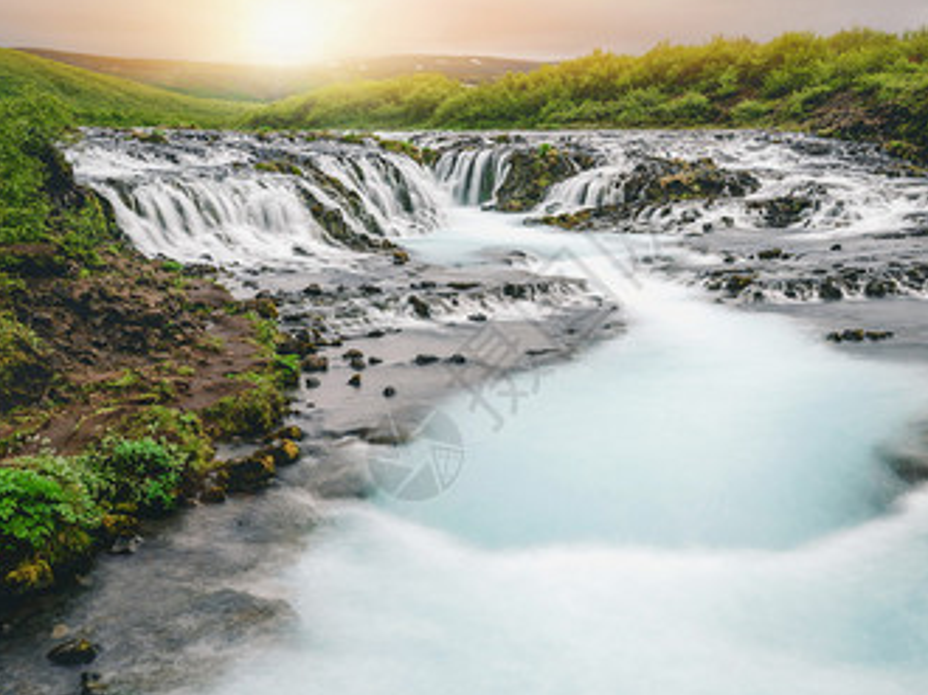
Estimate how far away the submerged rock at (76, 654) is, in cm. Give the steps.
Endpoints: (47, 653), (98, 653)
True span ≈ 35.9 cm
Apparent span = 98 - 47 = 51 px
Focal length ≈ 690 px
Depth = focal length · true span / apparent span = 690 · 35.9 / 51 = 485.7 cm
